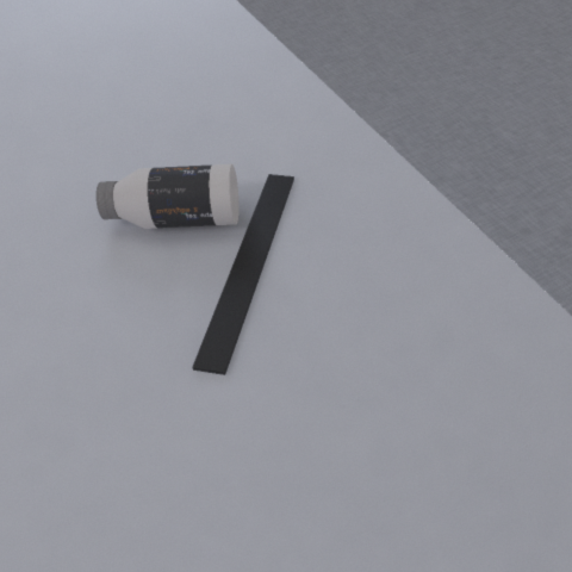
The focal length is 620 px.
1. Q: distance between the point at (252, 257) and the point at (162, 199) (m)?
roughly 0.08 meters
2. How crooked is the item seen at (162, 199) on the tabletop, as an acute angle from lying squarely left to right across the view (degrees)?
roughly 1 deg
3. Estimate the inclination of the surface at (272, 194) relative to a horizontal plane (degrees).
roughly 0 deg
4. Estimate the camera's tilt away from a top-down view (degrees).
roughly 41 deg
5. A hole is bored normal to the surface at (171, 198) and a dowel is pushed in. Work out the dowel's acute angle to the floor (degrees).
roughly 39 deg
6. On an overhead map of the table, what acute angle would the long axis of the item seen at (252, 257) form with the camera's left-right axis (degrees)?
roughly 76 deg
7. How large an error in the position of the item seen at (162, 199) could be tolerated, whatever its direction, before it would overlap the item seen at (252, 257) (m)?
roughly 0.01 meters
